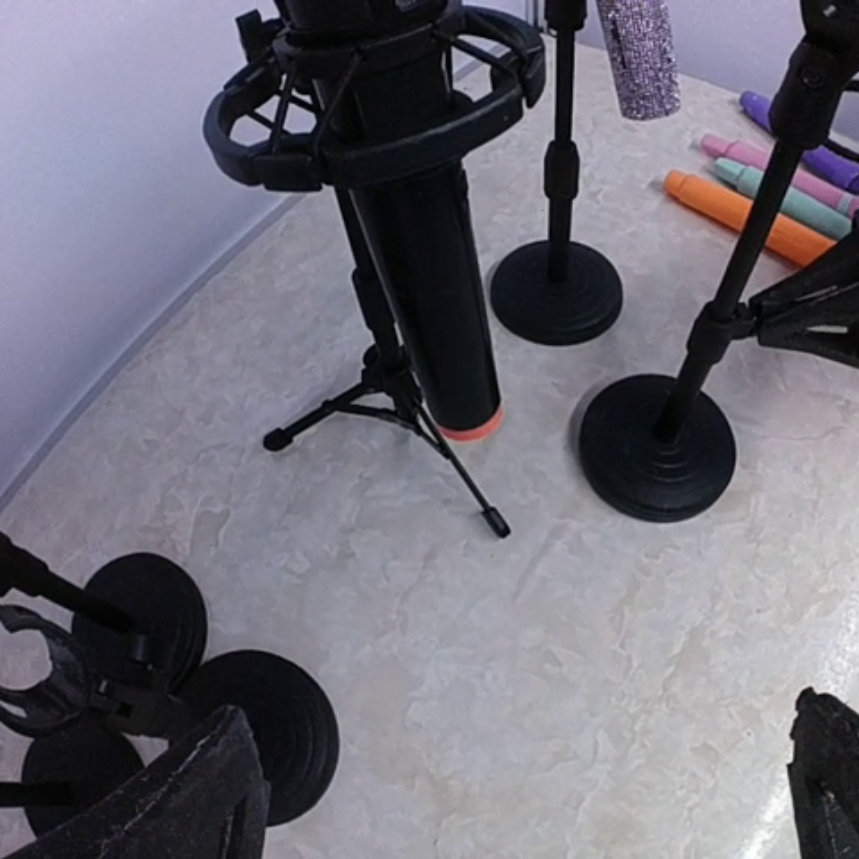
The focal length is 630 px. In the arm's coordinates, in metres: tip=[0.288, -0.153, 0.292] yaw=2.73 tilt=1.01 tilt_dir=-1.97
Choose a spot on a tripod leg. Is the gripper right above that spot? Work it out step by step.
Tripod leg: at (493, 518)
Spot straight below the gripper: (535, 773)
Gap right in the image ~ -0.023 m
Gap up in the image ~ 0.161 m
Image right, in the arm's axes = (cos(yaw), sin(yaw)) = (cos(2.73), sin(2.73)) = (-0.916, 0.400)
Image up, in the arm's axes = (-sin(yaw), cos(yaw)) = (-0.400, -0.916)
Move = gap right * image right + gap up * image up = -0.023 * (-0.916, 0.400) + 0.161 * (-0.400, -0.916) = (-0.043, -0.157) m
Target = tip + move = (0.288, -0.153) + (-0.043, -0.157) = (0.245, -0.310) m
Length of the move = sqrt((-0.043)**2 + (-0.157)**2) = 0.163 m
Lined up (within 0.02 m)? 0.163 >= 0.02, so no
